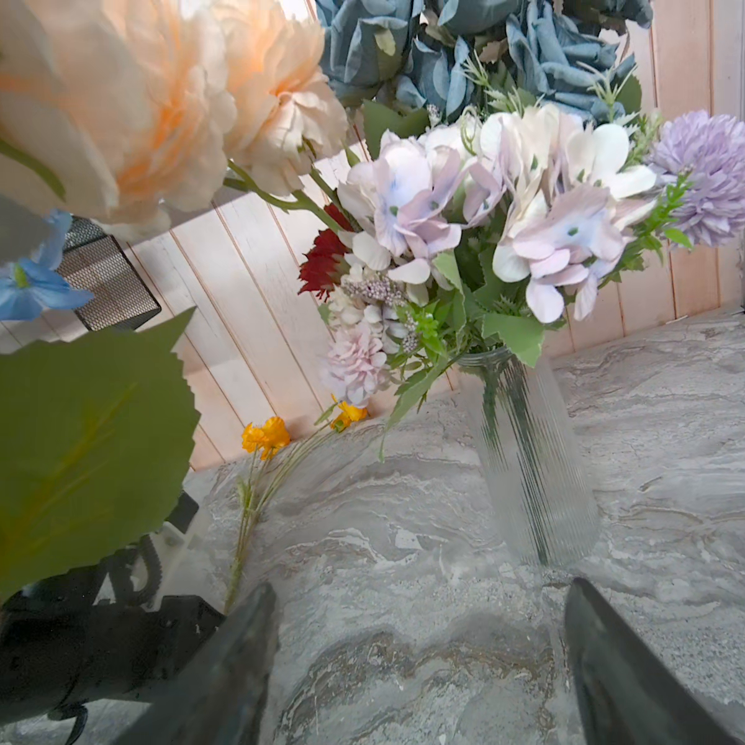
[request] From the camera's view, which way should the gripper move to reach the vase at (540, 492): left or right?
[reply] right
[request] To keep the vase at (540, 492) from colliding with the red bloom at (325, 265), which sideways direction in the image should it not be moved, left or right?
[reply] left
